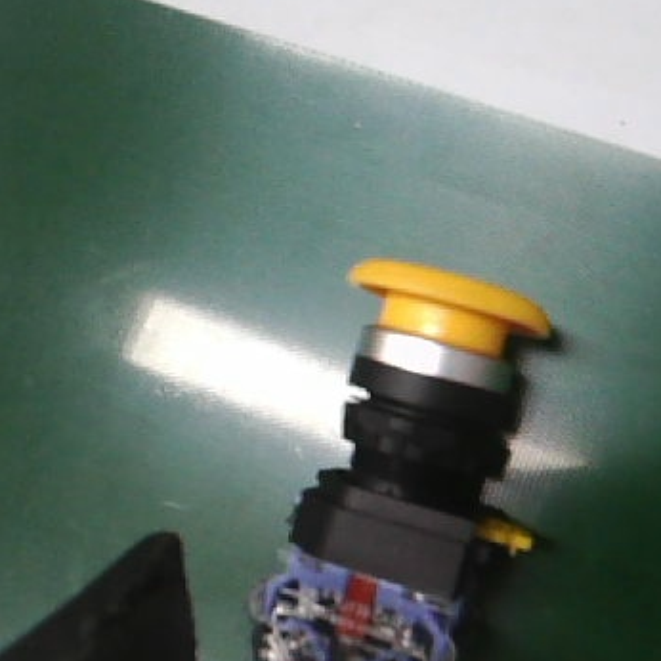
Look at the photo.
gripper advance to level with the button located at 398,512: 3.6cm
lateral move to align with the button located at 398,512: 1.1cm left
